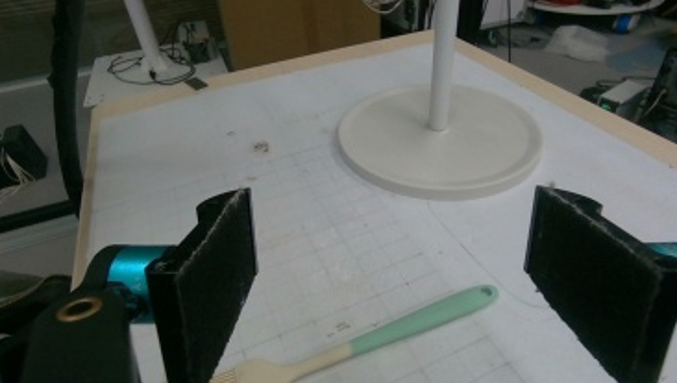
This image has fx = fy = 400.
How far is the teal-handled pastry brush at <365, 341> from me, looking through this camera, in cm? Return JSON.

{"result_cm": 24.6}

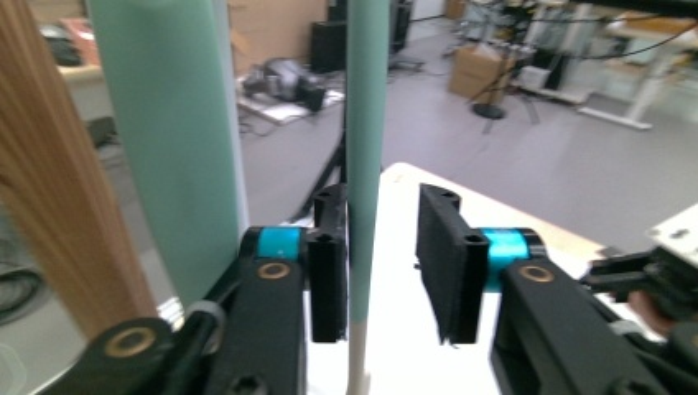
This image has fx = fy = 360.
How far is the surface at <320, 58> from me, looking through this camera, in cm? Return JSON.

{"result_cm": 312.3}

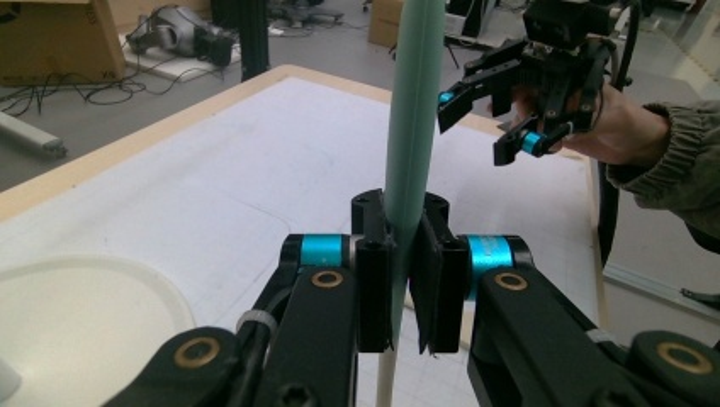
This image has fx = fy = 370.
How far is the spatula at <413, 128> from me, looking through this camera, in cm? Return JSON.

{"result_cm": 8.2}

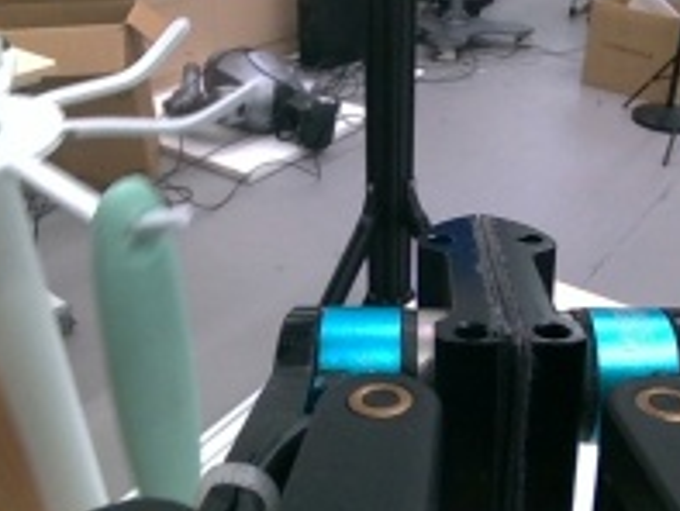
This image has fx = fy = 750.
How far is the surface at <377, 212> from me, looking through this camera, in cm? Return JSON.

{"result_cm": 164.7}

